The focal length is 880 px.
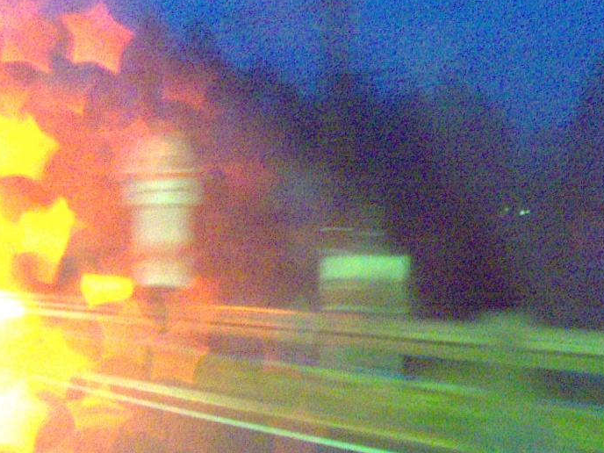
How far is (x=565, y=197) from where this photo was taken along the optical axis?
25826mm

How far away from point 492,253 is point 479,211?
1.50 metres

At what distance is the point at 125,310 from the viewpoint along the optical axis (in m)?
10.6

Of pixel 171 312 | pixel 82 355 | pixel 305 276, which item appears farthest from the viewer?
pixel 305 276

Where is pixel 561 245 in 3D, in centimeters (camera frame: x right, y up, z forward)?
(696, -48, 2292)

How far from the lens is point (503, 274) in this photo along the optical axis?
23.7 m

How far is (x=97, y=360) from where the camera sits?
34.8ft

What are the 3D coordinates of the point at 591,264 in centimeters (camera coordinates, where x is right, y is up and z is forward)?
(835, -107, 2466)

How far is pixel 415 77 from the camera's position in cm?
1785

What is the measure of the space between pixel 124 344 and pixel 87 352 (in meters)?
0.65

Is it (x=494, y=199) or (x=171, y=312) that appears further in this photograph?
(x=494, y=199)

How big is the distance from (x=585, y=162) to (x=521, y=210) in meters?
2.05

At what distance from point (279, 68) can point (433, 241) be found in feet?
25.4

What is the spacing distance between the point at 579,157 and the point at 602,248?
3692 millimetres

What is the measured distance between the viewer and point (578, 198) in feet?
79.5

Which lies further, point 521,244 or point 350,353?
point 521,244

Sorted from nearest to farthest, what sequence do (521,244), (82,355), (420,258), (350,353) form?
(350,353) < (82,355) < (521,244) < (420,258)

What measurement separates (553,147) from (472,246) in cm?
462

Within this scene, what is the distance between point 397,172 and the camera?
25588mm

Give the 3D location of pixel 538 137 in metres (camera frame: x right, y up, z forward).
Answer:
(6.31, 2.30, 22.88)

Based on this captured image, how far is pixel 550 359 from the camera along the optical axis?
6284mm

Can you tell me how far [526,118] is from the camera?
24035 millimetres
